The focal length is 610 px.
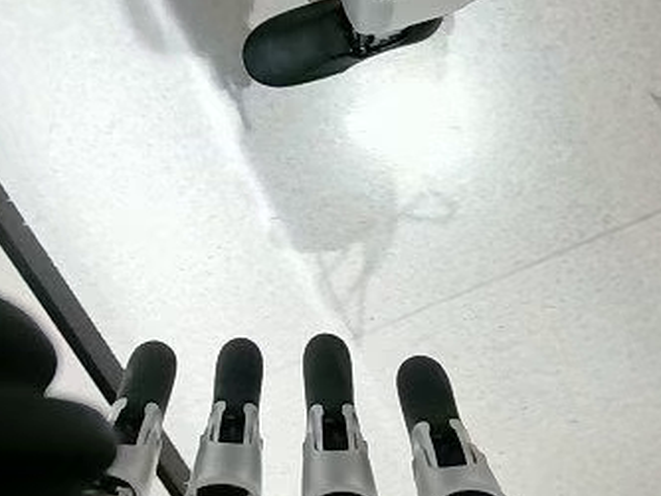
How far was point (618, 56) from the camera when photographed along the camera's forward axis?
572 mm

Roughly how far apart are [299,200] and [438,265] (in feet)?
0.500

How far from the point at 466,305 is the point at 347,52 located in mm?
286

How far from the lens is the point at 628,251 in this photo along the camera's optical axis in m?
0.632

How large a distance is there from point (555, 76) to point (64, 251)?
1.630 ft

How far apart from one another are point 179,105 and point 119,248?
0.161 meters

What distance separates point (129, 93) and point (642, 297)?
52.9 centimetres

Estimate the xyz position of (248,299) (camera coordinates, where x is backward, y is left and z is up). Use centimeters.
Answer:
(-64.2, 8.7, -5.4)

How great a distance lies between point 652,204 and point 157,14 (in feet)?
1.588

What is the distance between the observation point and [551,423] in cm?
69.4

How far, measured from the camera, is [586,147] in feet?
1.960

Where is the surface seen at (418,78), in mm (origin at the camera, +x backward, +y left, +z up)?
(-572, -78, 154)

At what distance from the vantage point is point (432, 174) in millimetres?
602

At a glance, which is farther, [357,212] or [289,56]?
[357,212]

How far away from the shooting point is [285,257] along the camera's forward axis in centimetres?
62.8

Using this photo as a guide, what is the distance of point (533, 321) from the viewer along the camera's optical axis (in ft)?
2.147

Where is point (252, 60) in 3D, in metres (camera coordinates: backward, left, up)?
(-0.521, 0.067, 0.160)

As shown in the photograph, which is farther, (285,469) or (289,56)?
(285,469)

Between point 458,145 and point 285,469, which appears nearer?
point 458,145

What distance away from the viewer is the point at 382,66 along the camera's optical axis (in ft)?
1.864

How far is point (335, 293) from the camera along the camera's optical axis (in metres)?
0.641
